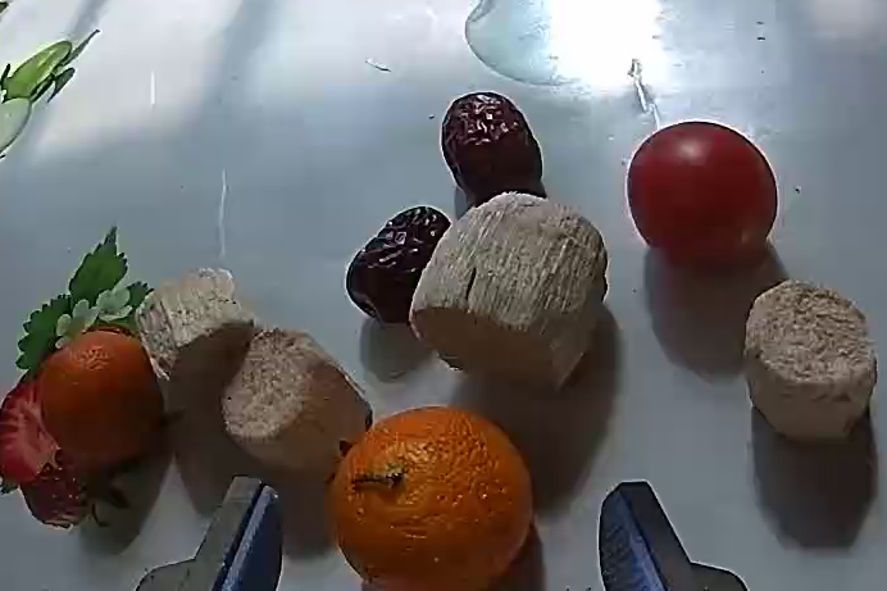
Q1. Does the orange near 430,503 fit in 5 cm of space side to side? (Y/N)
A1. Y

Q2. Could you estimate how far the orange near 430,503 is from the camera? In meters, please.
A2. 0.124

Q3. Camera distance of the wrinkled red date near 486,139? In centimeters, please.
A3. 17.9

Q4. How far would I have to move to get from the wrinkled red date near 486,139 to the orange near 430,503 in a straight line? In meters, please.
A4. 0.089

